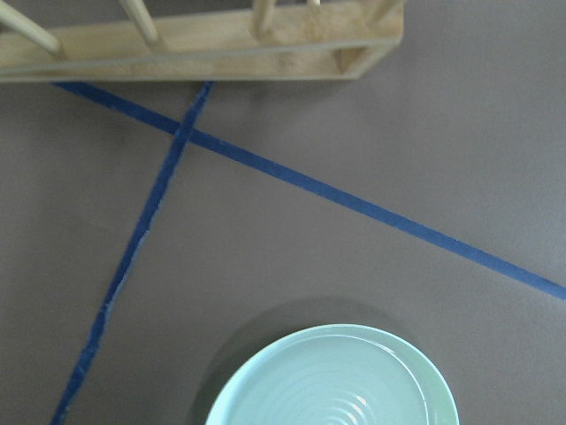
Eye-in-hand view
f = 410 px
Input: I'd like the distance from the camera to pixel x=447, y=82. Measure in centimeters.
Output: Its depth is about 29.4 cm.
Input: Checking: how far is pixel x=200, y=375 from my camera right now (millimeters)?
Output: It's roughly 287 mm from the lens.
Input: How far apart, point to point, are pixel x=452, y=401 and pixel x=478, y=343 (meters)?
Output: Roughly 0.046 m.
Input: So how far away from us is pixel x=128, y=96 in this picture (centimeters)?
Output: Approximately 27.4 cm.
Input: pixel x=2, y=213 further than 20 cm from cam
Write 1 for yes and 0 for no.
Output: 1
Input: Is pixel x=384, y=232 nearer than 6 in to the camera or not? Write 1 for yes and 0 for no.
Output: 0
